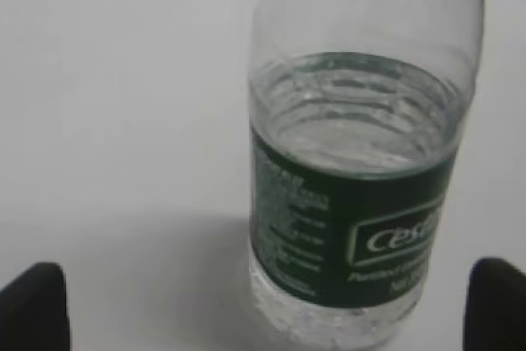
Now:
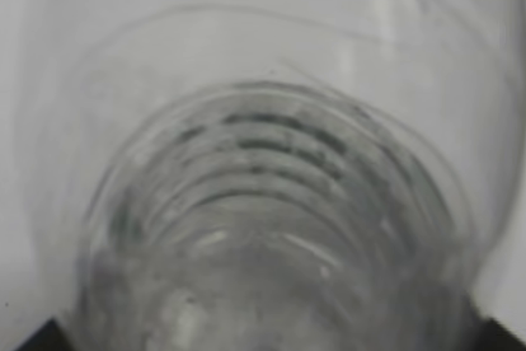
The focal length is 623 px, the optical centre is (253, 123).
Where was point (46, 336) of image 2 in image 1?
on the gripper
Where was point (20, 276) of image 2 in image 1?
[158, 212]
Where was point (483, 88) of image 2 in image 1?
[484, 114]
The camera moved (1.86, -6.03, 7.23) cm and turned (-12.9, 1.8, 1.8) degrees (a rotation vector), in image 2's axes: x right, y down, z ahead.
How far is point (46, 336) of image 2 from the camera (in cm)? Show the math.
In image 1: it moves with the camera, so can't triangulate
Estimated depth ≈ 9.0 cm
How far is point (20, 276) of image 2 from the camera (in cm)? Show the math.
In image 1: (158, 212)
Lens distortion: small
Without the rotation = (158, 212) rotated by (12.9, -1.8, -1.8) degrees = (139, 74)
Shift in y = 74 − 276 = -202 px
Pixels from centre = 74 − 123 = -49 px
Depth = (focal length × move down − pixels from centre × move ahead) ÷ shift = (623 × (-6.03) − (-49) × 7.23) ÷ (-202) = (-3756.69 − (-354.27)) ÷ (-202) = -3402.42 ÷ (-202) = 16.8 cm
